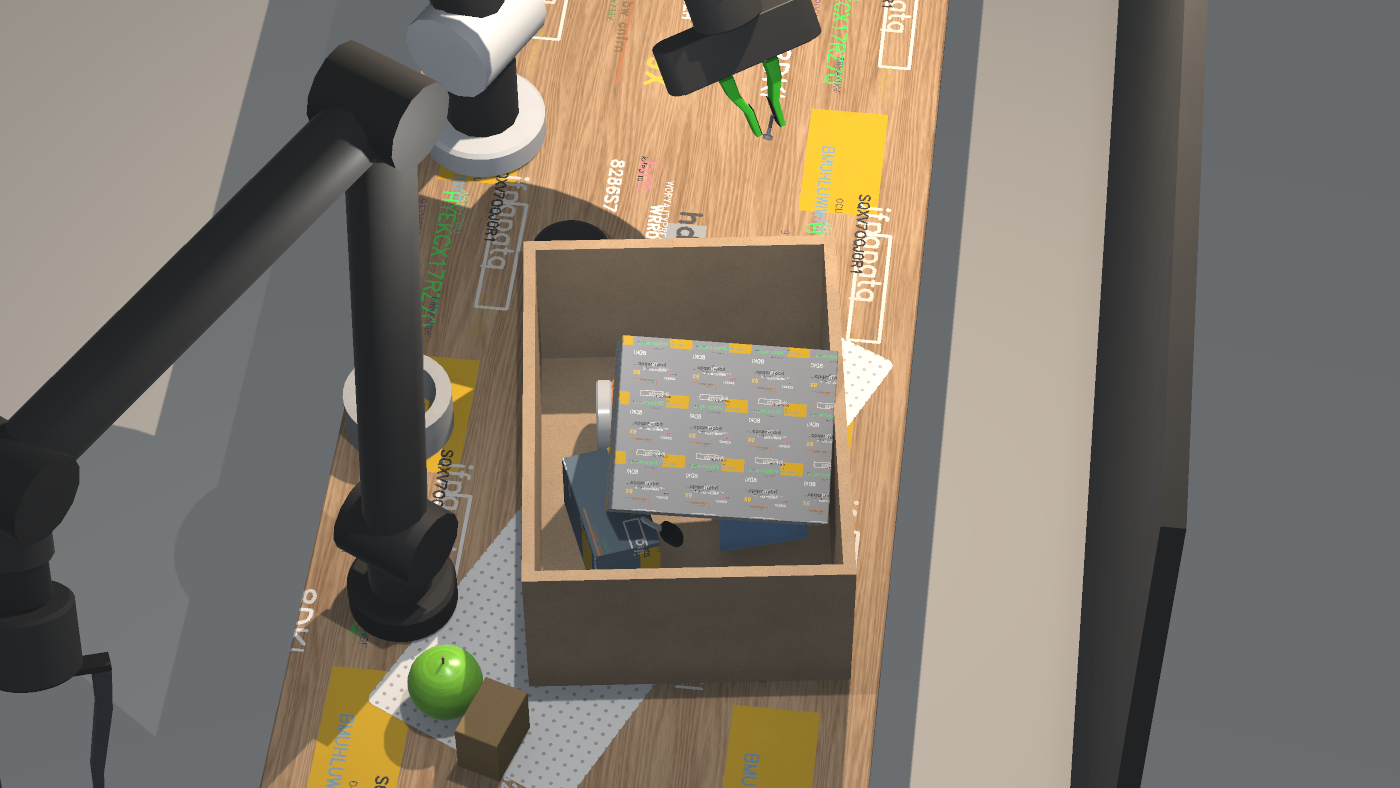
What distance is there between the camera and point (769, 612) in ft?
10.745

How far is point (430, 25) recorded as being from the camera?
3.609 m

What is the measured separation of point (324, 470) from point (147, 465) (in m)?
0.214

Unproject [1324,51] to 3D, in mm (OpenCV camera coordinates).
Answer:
(827, -453, 4774)

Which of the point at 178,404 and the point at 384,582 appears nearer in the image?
the point at 384,582

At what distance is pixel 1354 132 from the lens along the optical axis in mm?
4685

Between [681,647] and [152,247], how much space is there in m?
1.483

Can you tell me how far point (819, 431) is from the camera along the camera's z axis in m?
3.346

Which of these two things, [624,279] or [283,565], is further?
[283,565]

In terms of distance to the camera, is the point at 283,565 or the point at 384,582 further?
the point at 283,565

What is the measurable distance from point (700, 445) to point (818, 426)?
0.112 metres

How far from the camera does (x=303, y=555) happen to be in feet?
14.016

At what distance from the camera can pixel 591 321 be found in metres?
3.554

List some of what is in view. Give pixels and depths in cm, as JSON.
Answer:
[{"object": "key", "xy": [667, 531], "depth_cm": 338.4}]

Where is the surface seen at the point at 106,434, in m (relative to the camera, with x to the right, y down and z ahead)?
(-0.721, 0.049, 4.384)

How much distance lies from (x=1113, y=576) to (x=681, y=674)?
0.446 meters

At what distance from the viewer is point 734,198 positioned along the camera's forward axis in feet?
12.246

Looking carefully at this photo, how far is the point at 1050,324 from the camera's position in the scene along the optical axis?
448.8 centimetres
